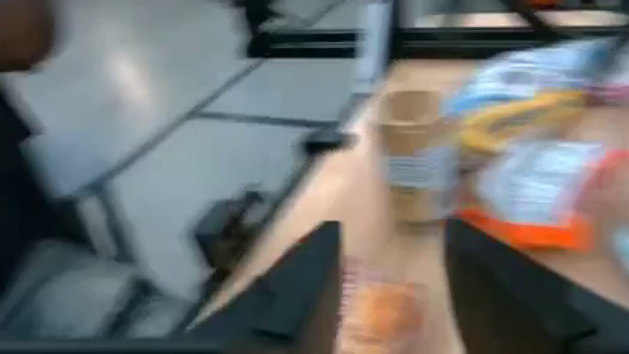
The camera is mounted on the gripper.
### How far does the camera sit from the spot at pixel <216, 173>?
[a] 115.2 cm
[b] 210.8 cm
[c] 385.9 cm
[b]

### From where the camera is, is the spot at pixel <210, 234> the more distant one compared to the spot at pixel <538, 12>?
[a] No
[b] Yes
[a]

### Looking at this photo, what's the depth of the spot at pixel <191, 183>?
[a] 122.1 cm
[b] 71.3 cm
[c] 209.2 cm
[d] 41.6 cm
[c]

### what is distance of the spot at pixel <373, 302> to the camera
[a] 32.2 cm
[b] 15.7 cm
[a]

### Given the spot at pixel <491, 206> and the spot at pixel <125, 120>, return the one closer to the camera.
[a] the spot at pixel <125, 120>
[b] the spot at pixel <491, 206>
[b]

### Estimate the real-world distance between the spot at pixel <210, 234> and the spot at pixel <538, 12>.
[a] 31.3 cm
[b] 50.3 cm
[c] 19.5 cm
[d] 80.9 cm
[b]

